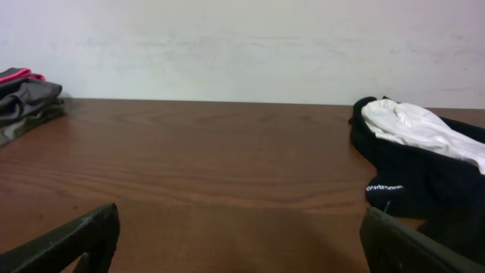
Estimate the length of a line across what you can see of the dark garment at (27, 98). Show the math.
True span ≈ 7.4 cm
Endpoints: (20, 78), (33, 114)
Span in pixels = √((33 − 20)² + (114 − 78)²) = 38 px
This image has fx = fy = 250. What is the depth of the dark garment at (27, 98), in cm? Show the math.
Distance from the camera = focal length × true span / span in pixels = 250 × 7.4 / 38 = 48.7 cm
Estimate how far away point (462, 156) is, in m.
0.329
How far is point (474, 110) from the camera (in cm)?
56.4
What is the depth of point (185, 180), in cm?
36.7
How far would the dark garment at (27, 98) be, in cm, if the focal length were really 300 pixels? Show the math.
Distance from the camera = focal length × true span / span in pixels = 300 × 7.4 / 38 = 58.4 cm
